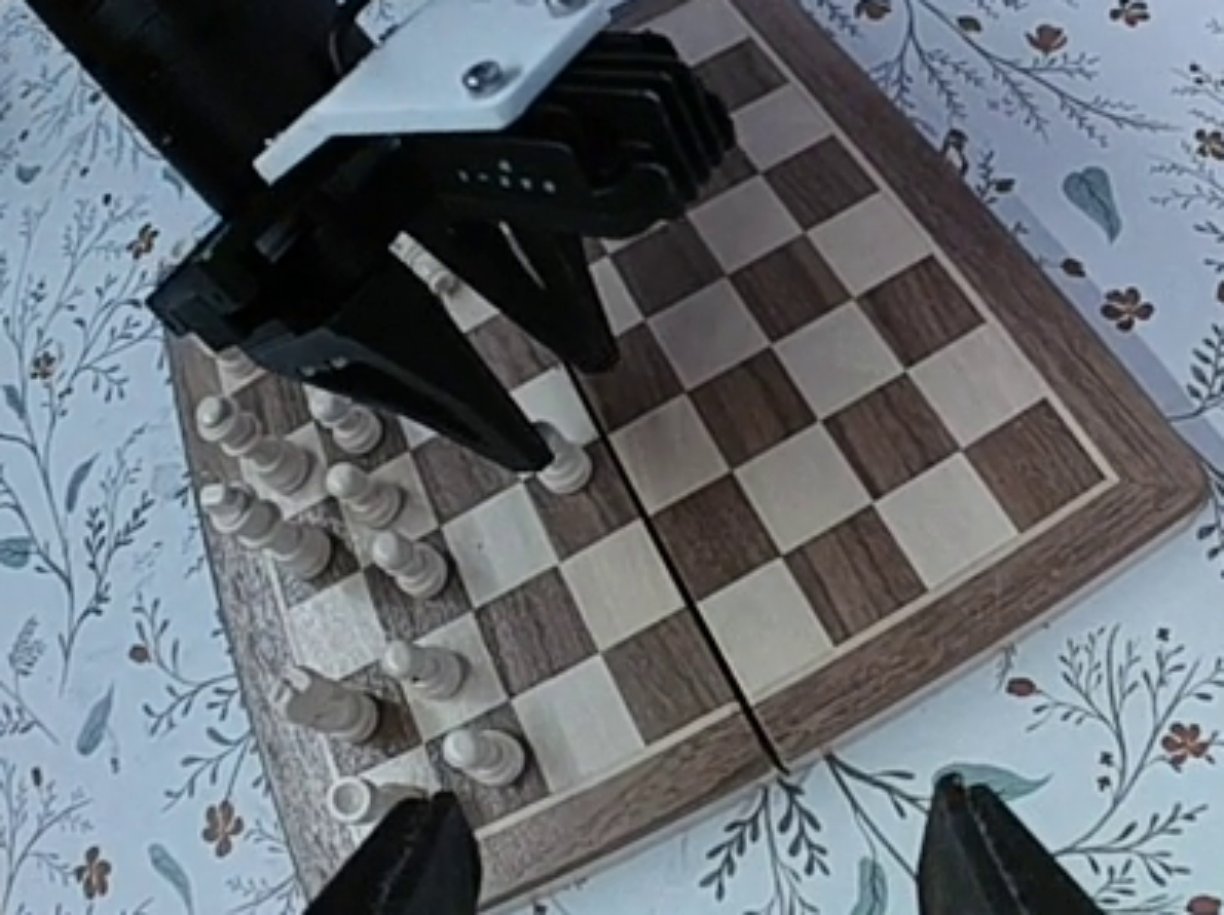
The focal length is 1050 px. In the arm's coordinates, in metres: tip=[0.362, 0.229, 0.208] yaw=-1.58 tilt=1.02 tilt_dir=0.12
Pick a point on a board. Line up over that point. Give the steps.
Board: at (874, 451)
Spot straight below the gripper: (839, 877)
Gap right in the picture ~ 0.020 m
Gap up in the picture ~ 0.117 m
Picture right, in the arm's axes = (cos(yaw), sin(yaw)) = (cos(-1.58), sin(-1.58)) = (-0.009, -1.000)
Picture up, in the arm's axes = (-sin(yaw), cos(yaw)) = (1.000, -0.009)
Move = gap right * picture right + gap up * picture up = 0.020 * (-0.009, -1.000) + 0.117 * (1.000, -0.009) = (0.117, -0.021) m
Goal = tip + move = (0.362, 0.229) + (0.117, -0.021) = (0.479, 0.208) m
Length of the move = sqrt(0.117**2 + (-0.021)**2) = 0.119 m
Lined up before the move (within 0.02 m)? 0.119 >= 0.02, so no
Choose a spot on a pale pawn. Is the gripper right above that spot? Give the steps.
Pale pawn: at (420, 574)
Spot straight below the gripper: (839, 877)
Gap right in the picture ~ -0.114 m
Gap up in the picture ~ 0.088 m
Picture right, in the arm's axes = (cos(yaw), sin(yaw)) = (cos(-1.58), sin(-1.58)) = (-0.009, -1.000)
Picture up, in the arm's axes = (-sin(yaw), cos(yaw)) = (1.000, -0.009)
Move = gap right * picture right + gap up * picture up = -0.114 * (-0.009, -1.000) + 0.088 * (1.000, -0.009) = (0.089, 0.113) m
Goal = tip + move = (0.362, 0.229) + (0.089, 0.113) = (0.451, 0.342) m
Length of the move = sqrt(0.089**2 + 0.113**2) = 0.144 m
Lined up (within 0.02 m)? 0.144 >= 0.02, so no
